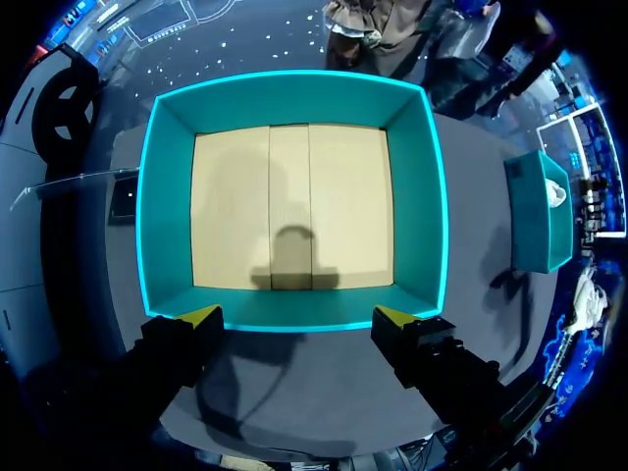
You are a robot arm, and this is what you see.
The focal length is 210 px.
Query: Compare the depth of pixel [236, 400] and pixel [334, 325]; which is closer to the camera?
Result: Pixel [334, 325]
Query: Of pixel [249, 389] and pixel [242, 108], which has the smaller depth?
Result: Pixel [242, 108]
Query: How much is the distance from pixel [300, 369] to pixel [249, 389]? Round it. Write numbers in words.
Result: Thirteen centimetres
Query: I want to know how far pixel [300, 369] is from the camera. Round it. Write numbers in words.
Result: Thirty-four centimetres
Query: How far apart are pixel [236, 400] and pixel [381, 266] in real space, point to point? Round it. Write numbers in words.
Result: Forty-three centimetres
Query: Would you say pixel [266, 130] sits under 20 centimetres away from the camera? Answer yes or no.
Result: No
Query: Find the distance between pixel [381, 266] and the camera. Round it. Write numbers in words.
Result: Thirty-four centimetres
